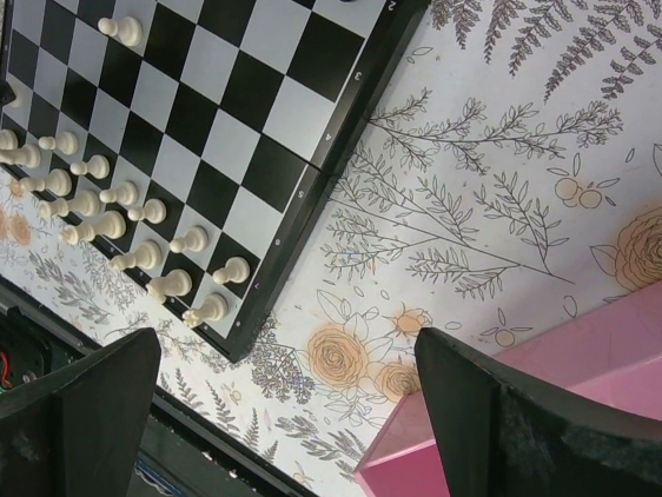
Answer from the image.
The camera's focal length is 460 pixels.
[request] If the image were flipped top to bottom before planning, on which side, right or left, would the white pawn at [194, 240] appear?
[reply] left
[request] If the robot turned its wrist camera as little as possible so that the board at [231, 114] just slipped out of view, would it turn right or left?
[reply] right
